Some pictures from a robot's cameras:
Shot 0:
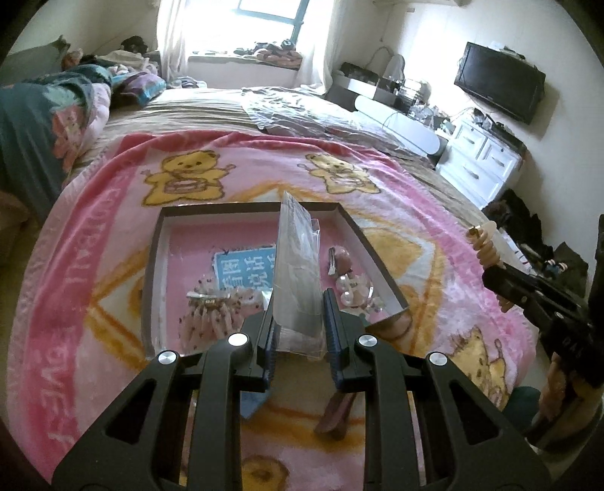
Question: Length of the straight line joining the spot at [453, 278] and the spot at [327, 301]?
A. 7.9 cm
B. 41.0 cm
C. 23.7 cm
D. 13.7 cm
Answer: B

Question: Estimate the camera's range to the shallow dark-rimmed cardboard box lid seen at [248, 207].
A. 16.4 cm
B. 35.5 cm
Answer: B

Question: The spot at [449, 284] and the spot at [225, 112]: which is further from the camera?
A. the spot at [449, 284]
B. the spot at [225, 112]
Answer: B

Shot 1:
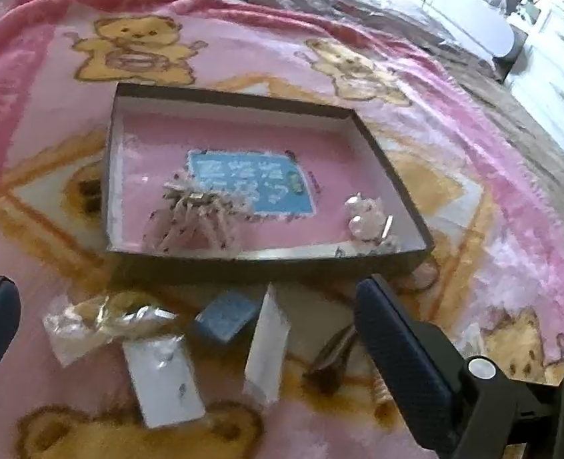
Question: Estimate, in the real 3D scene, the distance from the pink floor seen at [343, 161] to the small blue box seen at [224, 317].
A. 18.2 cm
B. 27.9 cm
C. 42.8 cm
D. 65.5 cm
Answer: B

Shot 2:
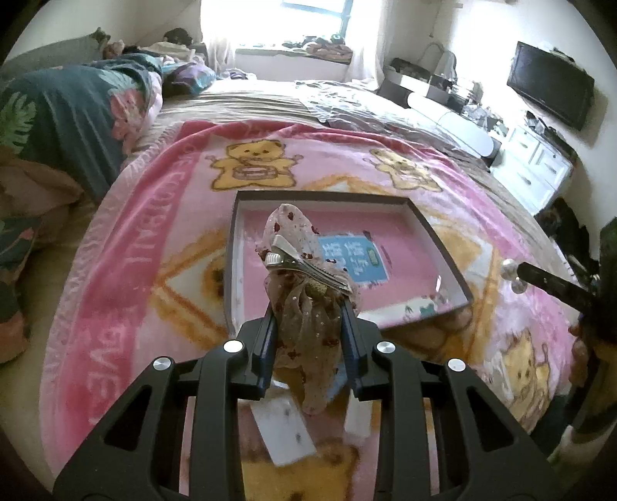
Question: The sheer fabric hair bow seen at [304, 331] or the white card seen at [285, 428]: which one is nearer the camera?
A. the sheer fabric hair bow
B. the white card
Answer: A

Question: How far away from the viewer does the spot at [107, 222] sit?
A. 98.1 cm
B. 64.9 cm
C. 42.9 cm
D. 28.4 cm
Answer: D

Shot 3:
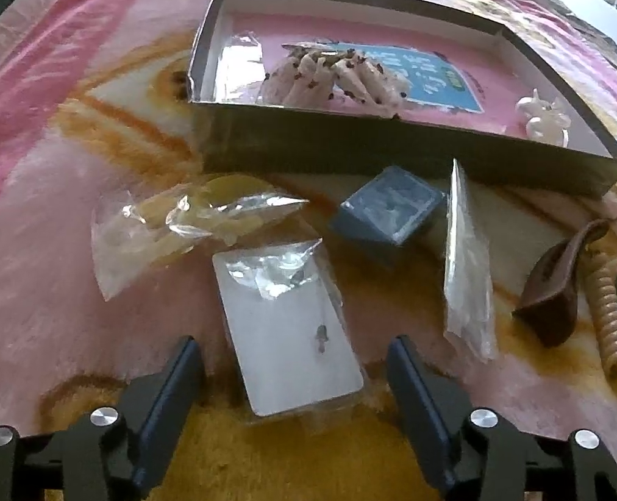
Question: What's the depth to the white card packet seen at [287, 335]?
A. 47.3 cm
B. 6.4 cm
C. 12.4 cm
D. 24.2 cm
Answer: C

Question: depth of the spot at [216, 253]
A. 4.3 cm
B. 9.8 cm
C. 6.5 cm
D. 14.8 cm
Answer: D

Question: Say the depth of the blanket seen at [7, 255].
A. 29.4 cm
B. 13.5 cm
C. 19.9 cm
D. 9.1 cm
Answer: B

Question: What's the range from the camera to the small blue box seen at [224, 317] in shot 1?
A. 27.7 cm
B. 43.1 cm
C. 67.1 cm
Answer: A

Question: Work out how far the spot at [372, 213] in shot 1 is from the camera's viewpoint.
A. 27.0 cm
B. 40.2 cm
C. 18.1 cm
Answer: B

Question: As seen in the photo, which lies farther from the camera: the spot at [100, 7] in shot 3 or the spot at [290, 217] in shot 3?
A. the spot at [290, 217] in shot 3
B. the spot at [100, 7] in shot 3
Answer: B

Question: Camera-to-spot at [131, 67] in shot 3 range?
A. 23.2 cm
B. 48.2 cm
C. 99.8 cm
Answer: A

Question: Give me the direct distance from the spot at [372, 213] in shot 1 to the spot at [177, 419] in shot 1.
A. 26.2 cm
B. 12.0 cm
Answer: A

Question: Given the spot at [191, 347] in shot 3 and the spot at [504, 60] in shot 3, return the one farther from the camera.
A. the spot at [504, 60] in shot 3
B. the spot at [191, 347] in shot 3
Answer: A

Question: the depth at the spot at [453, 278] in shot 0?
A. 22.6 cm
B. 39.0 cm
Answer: B

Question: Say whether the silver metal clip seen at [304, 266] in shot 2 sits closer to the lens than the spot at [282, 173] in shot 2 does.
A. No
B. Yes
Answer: B

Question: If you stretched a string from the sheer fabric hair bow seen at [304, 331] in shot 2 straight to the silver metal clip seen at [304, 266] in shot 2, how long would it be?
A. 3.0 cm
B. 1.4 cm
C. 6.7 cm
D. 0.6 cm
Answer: A

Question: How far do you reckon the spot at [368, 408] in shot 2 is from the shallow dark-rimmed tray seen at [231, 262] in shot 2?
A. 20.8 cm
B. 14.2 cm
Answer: A

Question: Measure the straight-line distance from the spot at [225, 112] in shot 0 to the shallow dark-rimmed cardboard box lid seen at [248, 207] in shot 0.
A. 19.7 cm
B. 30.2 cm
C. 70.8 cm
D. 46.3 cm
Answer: C

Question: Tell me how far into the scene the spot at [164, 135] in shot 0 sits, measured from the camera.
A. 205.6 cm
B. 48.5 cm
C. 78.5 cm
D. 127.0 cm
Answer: B

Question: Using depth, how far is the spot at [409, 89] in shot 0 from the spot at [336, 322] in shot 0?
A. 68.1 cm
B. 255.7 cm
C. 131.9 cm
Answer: B

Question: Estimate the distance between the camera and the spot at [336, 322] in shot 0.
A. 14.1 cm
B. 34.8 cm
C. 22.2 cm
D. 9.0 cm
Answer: D

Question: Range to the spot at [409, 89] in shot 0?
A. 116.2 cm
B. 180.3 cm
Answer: B

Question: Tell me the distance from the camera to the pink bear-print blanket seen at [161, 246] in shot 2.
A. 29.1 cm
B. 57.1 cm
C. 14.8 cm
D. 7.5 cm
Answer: A

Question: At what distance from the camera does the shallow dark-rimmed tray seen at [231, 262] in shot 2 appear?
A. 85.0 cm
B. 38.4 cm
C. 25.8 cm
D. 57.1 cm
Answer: C

